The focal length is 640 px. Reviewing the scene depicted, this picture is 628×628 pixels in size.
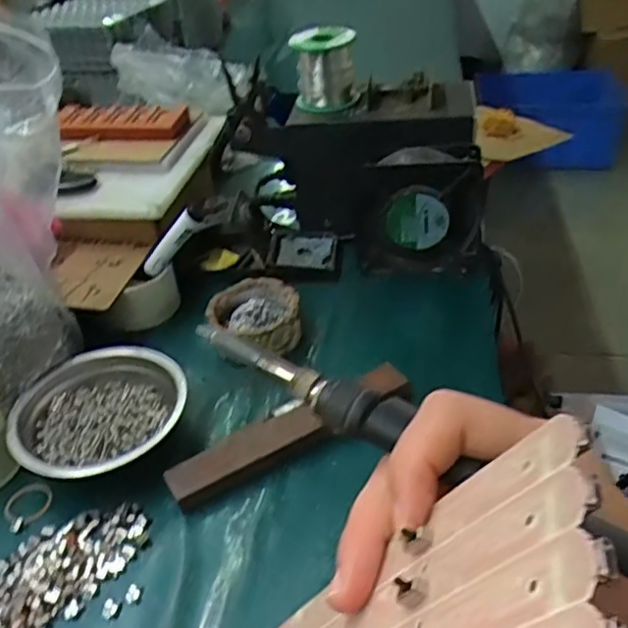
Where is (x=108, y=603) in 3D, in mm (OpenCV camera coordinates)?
(-126, 177, 393)

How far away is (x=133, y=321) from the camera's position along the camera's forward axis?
2.003 feet

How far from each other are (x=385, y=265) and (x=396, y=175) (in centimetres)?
10.2

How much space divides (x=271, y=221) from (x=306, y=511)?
0.423 metres

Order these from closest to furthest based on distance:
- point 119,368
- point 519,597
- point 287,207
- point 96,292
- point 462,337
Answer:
point 519,597 < point 119,368 < point 96,292 < point 462,337 < point 287,207

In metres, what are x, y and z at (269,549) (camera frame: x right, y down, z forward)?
(-0.029, 0.153, 0.418)

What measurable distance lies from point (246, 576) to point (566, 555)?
1.012 ft

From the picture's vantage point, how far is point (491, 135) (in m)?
0.952

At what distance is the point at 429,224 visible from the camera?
63.8 cm

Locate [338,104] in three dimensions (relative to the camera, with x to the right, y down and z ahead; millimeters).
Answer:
(27, -235, 718)

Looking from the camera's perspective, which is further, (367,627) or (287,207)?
(287,207)

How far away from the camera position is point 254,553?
1.365 ft

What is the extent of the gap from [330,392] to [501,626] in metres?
0.104

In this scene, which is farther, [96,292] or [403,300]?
[403,300]

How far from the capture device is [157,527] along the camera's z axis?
439mm

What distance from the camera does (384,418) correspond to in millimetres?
225

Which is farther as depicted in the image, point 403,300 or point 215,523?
point 403,300

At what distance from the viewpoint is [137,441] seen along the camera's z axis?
1.586 ft

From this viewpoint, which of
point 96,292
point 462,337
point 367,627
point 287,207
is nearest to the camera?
point 367,627

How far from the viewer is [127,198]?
657 mm

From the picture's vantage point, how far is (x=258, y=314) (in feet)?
1.932

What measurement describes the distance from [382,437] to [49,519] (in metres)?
0.334

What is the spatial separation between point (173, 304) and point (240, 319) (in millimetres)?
91
